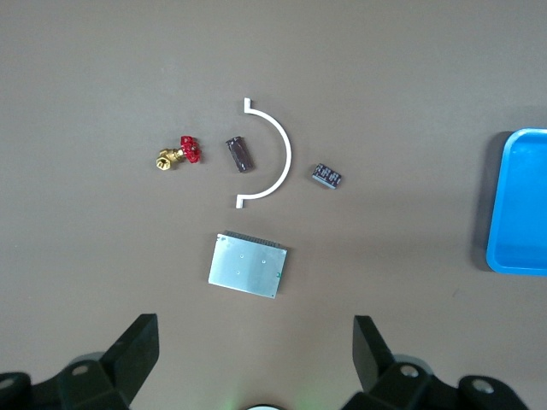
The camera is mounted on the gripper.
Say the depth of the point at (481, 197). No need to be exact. 0.62 meters
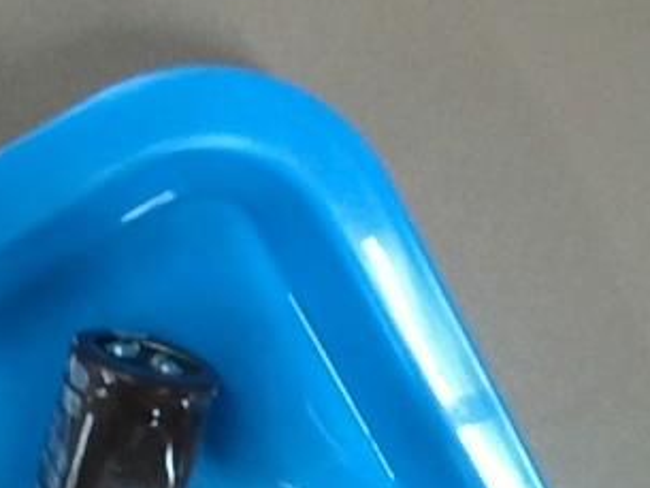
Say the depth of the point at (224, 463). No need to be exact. 0.18 meters
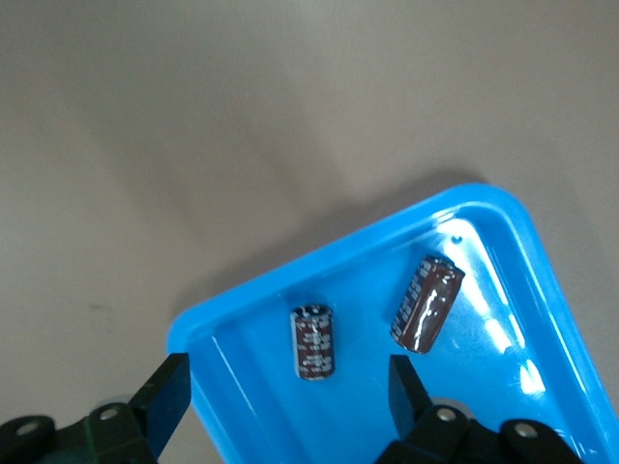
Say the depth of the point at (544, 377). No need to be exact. 0.26 meters
